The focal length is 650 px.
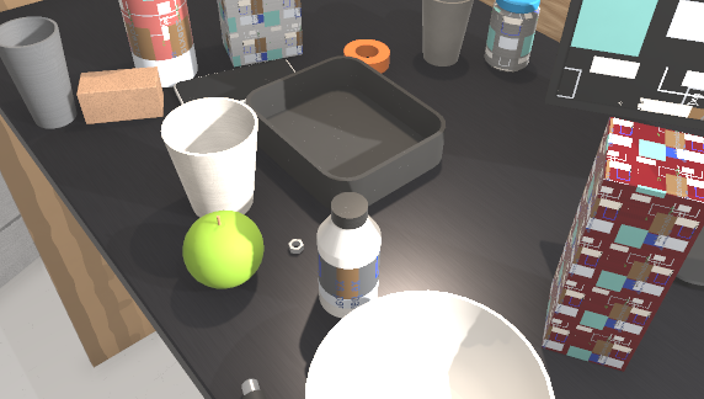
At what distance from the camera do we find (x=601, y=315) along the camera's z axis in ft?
1.674

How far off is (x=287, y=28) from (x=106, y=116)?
25.2 cm

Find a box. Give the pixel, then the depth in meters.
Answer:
(121, 95), 0.755 meters

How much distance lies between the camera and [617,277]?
0.476m

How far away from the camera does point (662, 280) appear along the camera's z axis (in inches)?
18.20

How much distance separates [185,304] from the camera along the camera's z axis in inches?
23.46

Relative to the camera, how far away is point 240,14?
0.815m

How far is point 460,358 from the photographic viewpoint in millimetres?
541

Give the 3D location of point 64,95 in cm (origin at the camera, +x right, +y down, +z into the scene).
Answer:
(-32.4, -11.9, 75.0)

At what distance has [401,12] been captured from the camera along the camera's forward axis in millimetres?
979

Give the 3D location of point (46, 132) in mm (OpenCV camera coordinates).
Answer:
(-350, -78, 764)

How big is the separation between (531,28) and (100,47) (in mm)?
580

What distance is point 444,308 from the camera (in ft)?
1.776
